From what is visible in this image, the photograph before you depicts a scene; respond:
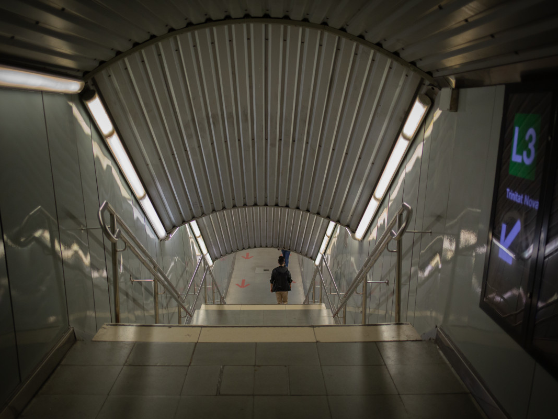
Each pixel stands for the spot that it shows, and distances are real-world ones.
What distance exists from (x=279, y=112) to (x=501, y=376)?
12.2 feet

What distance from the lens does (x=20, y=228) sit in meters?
2.44

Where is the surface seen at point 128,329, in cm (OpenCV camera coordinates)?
(-113, 90, 341)

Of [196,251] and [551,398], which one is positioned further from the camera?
[196,251]

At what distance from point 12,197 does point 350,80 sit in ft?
10.7

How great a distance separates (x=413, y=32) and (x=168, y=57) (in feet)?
8.03

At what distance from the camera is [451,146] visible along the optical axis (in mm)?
3215

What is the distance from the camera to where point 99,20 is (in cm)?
277

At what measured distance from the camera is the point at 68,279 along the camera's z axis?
10.1 ft

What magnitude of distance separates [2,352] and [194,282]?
7841 mm

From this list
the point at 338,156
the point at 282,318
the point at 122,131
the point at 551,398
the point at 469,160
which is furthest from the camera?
the point at 282,318

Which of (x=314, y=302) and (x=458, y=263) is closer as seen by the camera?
(x=458, y=263)

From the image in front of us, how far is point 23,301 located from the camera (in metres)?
2.43

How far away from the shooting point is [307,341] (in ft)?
10.6

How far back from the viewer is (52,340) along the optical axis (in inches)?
110

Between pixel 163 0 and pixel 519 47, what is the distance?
2.19m

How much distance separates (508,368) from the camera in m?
2.15

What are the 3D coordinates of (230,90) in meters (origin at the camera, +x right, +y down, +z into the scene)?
(-0.51, -1.27, 4.87)

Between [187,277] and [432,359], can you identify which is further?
[187,277]

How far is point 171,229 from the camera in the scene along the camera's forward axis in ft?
23.5

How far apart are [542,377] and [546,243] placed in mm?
538

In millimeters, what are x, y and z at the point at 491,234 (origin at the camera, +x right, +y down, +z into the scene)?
(1083, 127, 2345)

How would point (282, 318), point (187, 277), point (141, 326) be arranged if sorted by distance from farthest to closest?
point (187, 277), point (282, 318), point (141, 326)
